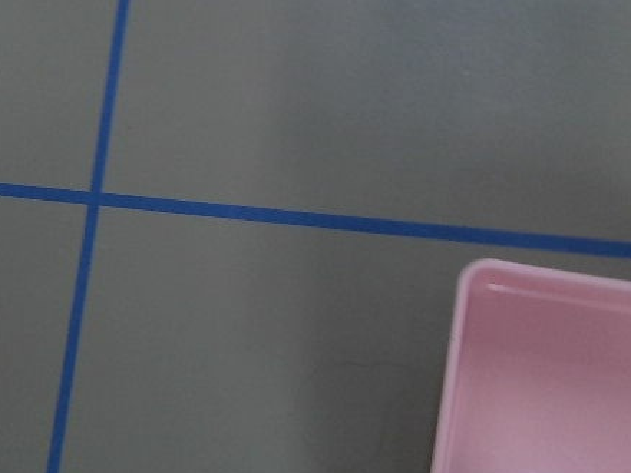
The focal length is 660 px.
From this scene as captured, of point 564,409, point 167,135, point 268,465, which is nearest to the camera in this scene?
point 564,409

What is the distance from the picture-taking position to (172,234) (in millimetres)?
484

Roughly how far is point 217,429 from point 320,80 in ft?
0.843

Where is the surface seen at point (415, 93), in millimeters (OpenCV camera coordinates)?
(69, -99, 461)

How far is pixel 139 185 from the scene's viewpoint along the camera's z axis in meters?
0.492

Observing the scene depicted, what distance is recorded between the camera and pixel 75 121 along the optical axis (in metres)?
0.506

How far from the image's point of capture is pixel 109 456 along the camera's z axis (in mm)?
478

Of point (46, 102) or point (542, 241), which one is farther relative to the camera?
point (46, 102)

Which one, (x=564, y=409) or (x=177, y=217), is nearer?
(x=564, y=409)

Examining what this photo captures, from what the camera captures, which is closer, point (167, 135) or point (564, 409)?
point (564, 409)

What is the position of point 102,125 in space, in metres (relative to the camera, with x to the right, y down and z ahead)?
(-0.165, -0.086, 0.501)

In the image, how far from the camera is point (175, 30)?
49.7 cm

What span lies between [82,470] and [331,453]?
185mm

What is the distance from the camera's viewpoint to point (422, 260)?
45.1 cm

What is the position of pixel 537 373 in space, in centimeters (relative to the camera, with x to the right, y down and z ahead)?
(13.8, 8.5, 43.0)

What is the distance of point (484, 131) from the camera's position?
45.1cm

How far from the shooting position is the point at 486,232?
446 millimetres

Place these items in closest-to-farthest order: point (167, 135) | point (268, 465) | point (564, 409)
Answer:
1. point (564, 409)
2. point (268, 465)
3. point (167, 135)

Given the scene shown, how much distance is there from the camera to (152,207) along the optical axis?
0.489 m

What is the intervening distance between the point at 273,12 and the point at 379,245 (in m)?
0.191

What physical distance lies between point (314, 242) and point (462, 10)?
191mm

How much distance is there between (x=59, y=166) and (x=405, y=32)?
281mm

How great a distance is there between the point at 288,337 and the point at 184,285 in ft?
0.281
